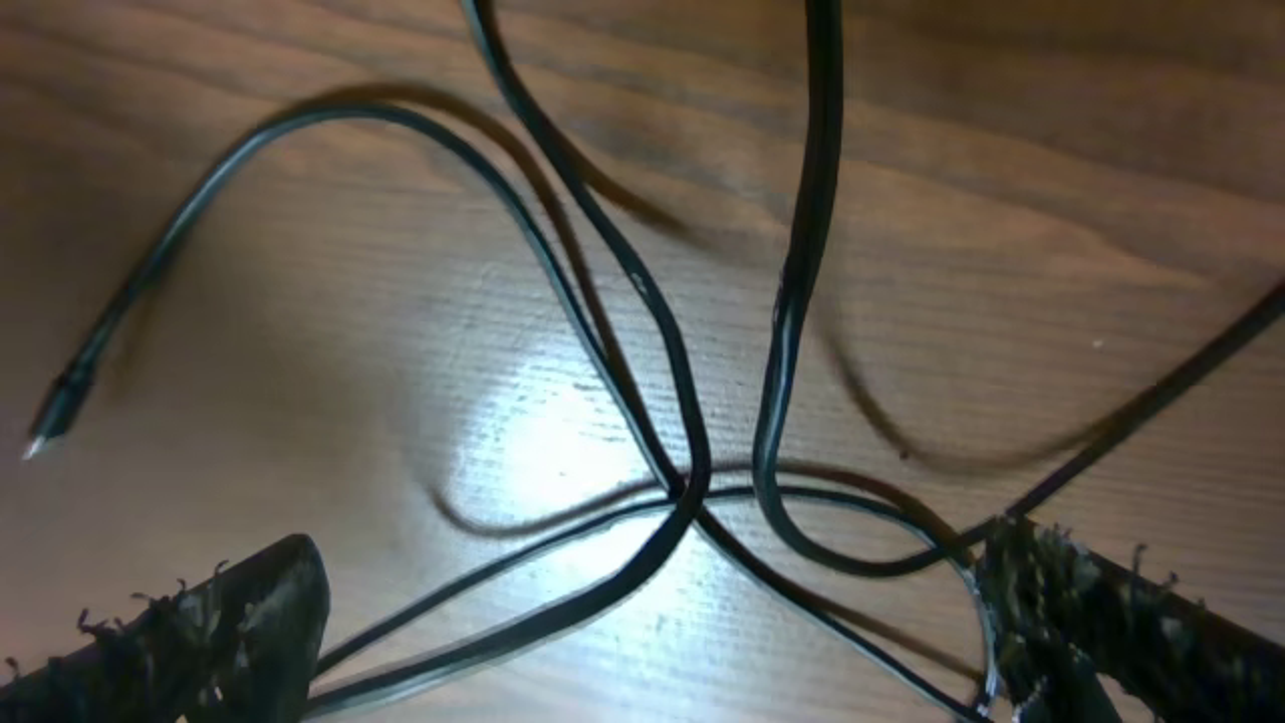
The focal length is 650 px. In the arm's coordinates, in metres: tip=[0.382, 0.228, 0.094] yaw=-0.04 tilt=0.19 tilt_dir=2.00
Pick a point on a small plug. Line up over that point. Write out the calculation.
Small plug: at (73, 384)
Where the gripper would land: (667, 386)
Error right in the image ≈ -0.194 m
Error up in the image ≈ -0.007 m
Image right, in the arm's axes = (cos(yaw), sin(yaw)) = (cos(-0.04), sin(-0.04)) = (0.999, -0.040)
Image up, in the arm's axes = (-sin(yaw), cos(yaw)) = (0.040, 0.999)
Move = error right * image right + error up * image up = -0.194 * (0.999, -0.040) + (-0.007) * (0.040, 0.999) = (-0.194, 0.001) m
New position = tip + move = (0.382, 0.228) + (-0.194, 0.001) = (0.188, 0.229) m
Distance to move = sqrt((-0.194)^2 + 0.001^2) = 0.194 m
Lined up to begin with (within 0.02 m)? 0.194 >= 0.02, so no
